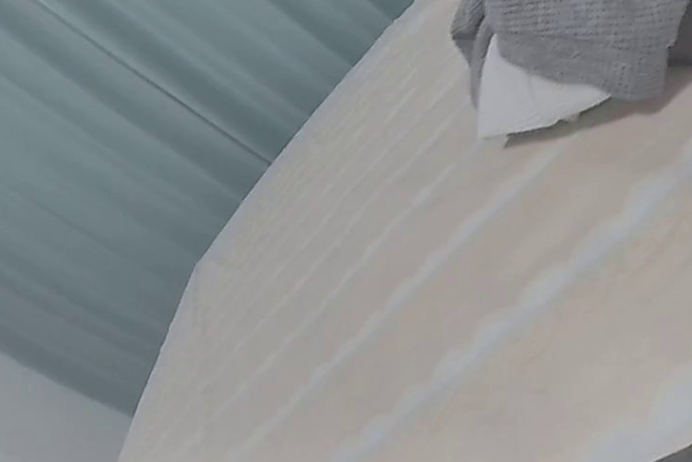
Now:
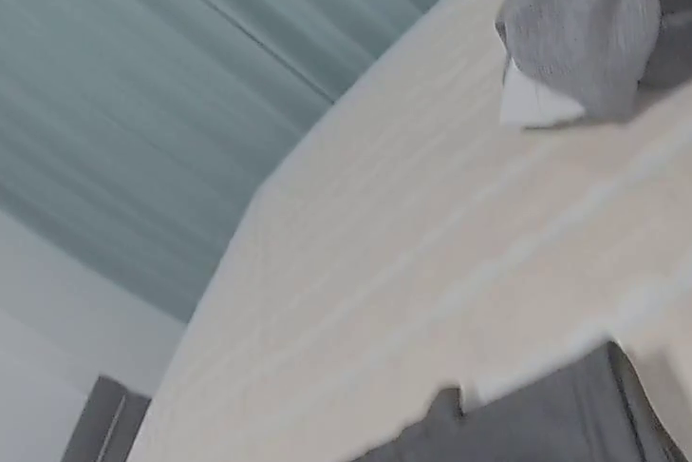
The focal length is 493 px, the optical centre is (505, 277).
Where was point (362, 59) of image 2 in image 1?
[295, 117]
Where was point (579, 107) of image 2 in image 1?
[595, 93]
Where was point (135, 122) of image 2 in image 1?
[63, 204]
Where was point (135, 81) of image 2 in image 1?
[60, 160]
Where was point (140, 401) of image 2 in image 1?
out of view
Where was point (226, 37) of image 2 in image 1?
[153, 106]
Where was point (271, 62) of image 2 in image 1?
[201, 129]
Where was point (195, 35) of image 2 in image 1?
[120, 106]
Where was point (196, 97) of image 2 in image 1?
[125, 172]
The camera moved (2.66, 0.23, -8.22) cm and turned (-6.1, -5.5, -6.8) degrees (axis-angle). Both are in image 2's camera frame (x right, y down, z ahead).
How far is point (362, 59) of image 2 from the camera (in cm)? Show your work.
Same point in image 1: (295, 117)
Lens distortion: too large to triangulate
Estimated depth ≈ 147.9 cm
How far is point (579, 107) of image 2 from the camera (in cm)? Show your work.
Same point in image 1: (595, 93)
Lens distortion: too large to triangulate
Estimated depth ≈ 27.6 cm
